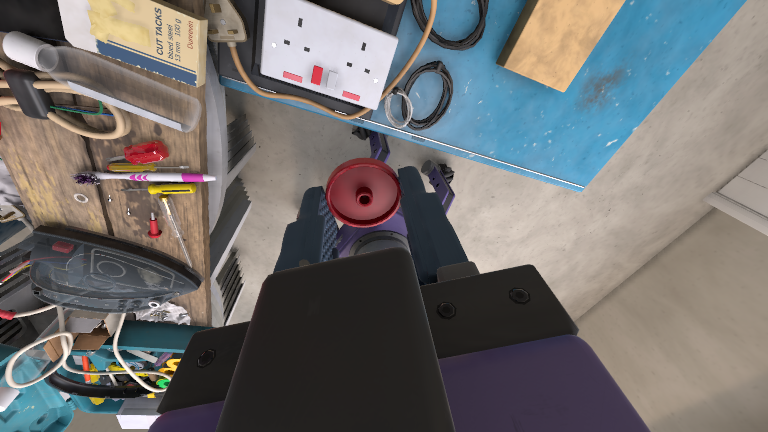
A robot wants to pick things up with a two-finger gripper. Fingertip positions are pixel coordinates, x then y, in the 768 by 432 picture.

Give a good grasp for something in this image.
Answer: [[143, 218], [168, 228]]

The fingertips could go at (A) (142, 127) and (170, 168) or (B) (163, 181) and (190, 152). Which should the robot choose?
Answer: A

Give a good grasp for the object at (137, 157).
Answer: [[137, 133], [160, 165]]

